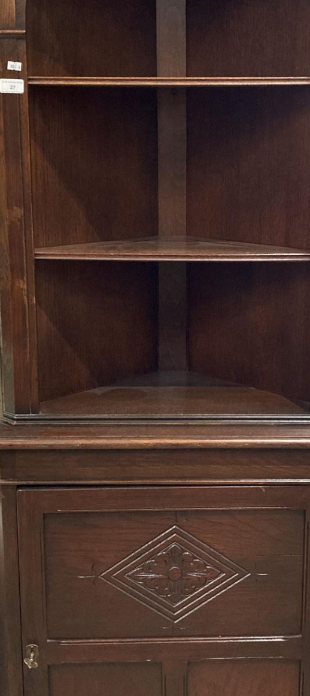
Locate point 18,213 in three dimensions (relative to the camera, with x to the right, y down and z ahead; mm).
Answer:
(-258, -255, 1715)

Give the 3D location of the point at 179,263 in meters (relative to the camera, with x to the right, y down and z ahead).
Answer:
(0.06, -0.21, 2.18)

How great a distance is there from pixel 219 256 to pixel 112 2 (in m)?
0.65

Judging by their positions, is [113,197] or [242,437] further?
[113,197]

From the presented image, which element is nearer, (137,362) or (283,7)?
(283,7)

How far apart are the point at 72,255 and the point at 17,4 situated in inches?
18.3

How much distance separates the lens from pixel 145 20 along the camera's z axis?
6.58ft

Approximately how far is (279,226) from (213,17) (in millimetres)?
495

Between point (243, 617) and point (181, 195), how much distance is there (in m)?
0.96

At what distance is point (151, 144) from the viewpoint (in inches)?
82.2

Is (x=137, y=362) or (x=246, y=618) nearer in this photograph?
(x=246, y=618)

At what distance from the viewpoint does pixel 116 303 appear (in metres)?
2.10

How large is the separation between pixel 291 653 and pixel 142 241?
3.04 ft

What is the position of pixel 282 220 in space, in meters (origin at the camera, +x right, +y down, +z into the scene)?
(0.27, -0.27, 1.90)

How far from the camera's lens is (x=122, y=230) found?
6.81 ft

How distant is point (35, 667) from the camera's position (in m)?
1.82

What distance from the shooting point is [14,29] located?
1625 mm

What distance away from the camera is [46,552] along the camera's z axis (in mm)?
1782

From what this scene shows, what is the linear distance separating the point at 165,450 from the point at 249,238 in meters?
0.56

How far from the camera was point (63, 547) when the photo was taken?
1781 mm

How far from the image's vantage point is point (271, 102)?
1878 millimetres
